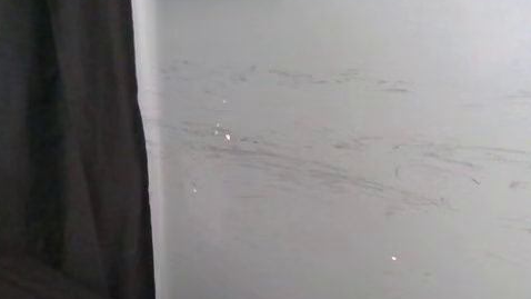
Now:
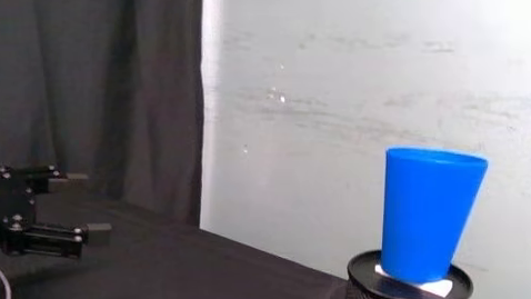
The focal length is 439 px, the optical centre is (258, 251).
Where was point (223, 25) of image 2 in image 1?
[160, 52]
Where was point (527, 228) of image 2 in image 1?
[497, 291]
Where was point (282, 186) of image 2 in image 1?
[235, 229]
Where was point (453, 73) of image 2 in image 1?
[409, 117]
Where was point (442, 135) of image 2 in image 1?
[400, 184]
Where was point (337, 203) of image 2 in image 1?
[293, 252]
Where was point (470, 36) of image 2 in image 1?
[425, 74]
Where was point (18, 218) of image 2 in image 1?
out of view
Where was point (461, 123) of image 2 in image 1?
[420, 173]
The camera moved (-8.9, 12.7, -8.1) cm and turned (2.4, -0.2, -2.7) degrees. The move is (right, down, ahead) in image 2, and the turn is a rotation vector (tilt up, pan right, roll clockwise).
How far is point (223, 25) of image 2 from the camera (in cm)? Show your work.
Same point in image 1: (160, 52)
Lens distortion: small
Corrected for the turn = (160, 52) rotated by (-2.4, 0.2, 2.7) degrees = (172, 70)
Disparity in x = 172 - 223 = -51 px
Pixels from centre = 172 - 258 = -86 px
Depth = (focal length × move right - pixels from centre × move ahead) / disparity = (439 × (-8.9) - (-86) × (-8.1)) / (-51) = (-3907.1 - 696.6) / (-51) = -4603.7 / (-51) = 90.3 cm
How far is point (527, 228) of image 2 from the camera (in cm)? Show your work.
Same point in image 1: (497, 291)
Lens distortion: small
Corrected for the turn = (497, 291) rotated by (-2.4, 0.2, 2.7) degrees = (498, 321)
Disparity in y = 321 - 228 = 93 px
Pixels from centre = 321 - 251 = 70 px
Depth = (focal length × move down - pixels from centre × move ahead) / disparity = (439 × 12.7 - 70 × (-8.1)) / 93 = (5575.3 - (-567)) / 93 = 6142.3 / 93 = 66.0 cm
